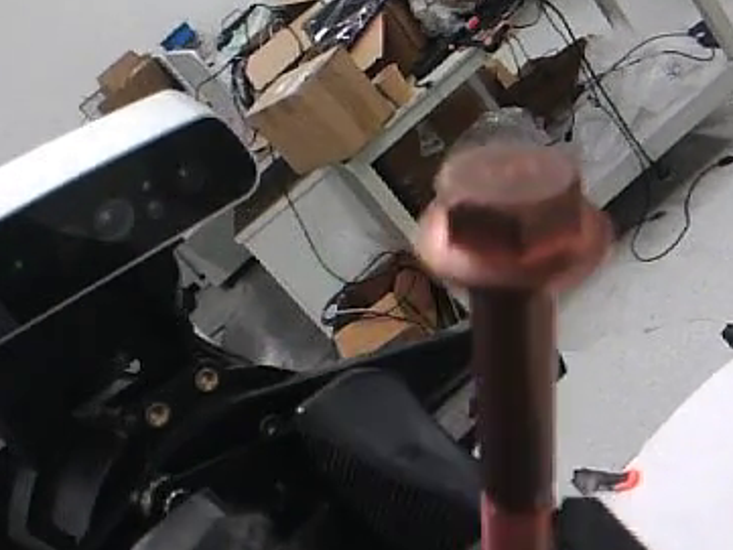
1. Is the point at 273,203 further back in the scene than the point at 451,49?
yes
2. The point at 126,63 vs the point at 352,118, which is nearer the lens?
The point at 352,118 is in front.
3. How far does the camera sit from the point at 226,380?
Close to 0.24 m.
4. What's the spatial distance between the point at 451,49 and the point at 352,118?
About 0.30 m apart.
